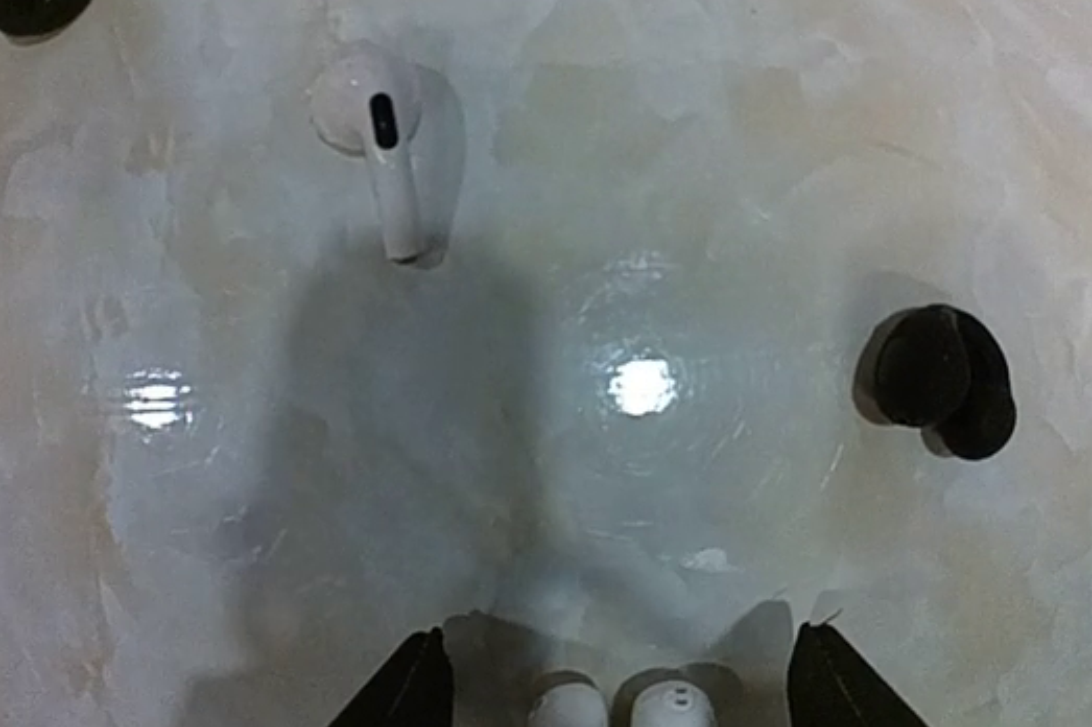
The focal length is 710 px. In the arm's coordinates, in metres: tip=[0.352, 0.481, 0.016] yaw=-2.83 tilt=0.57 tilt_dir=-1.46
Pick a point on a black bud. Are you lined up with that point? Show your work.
Black bud: at (938, 381)
Going straight down, the gripper lands at: (616, 652)
Error right in the picture ≈ 0.048 m
Error up in the picture ≈ 0.040 m
Picture right, in the arm's axes = (cos(yaw), sin(yaw)) = (cos(-2.83), sin(-2.83)) = (-0.952, -0.307)
Picture up, in the arm's axes = (-sin(yaw), cos(yaw)) = (0.307, -0.952)
Move = error right × picture right + error up × picture up = 0.048 × (-0.952, -0.307) + 0.040 × (0.307, -0.952) = (-0.033, -0.053) m
New position = tip + move = (0.352, 0.481) + (-0.033, -0.053) = (0.319, 0.428) m
Distance to move = √((-0.033)² + (-0.053)²) = 0.062 m
Lined up (within 0.02 m)? 0.062 ≥ 0.02, so no
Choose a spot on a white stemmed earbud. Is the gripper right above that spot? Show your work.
White stemmed earbud: at (385, 149)
Going straight down, the gripper lands at: (616, 652)
Error right in the picture ≈ -0.032 m
Error up in the picture ≈ 0.072 m
Picture right, in the arm's axes = (cos(yaw), sin(yaw)) = (cos(-2.83), sin(-2.83)) = (-0.952, -0.307)
Picture up, in the arm's axes = (-sin(yaw), cos(yaw)) = (0.307, -0.952)
Move = error right × picture right + error up × picture up = -0.032 × (-0.952, -0.307) + 0.072 × (0.307, -0.952) = (0.053, -0.059) m
New position = tip + move = (0.352, 0.481) + (0.053, -0.059) = (0.405, 0.422) m
Distance to move = √(0.053² + (-0.059)²) = 0.079 m
Lined up (within 0.02 m)? 0.079 ≥ 0.02, so no
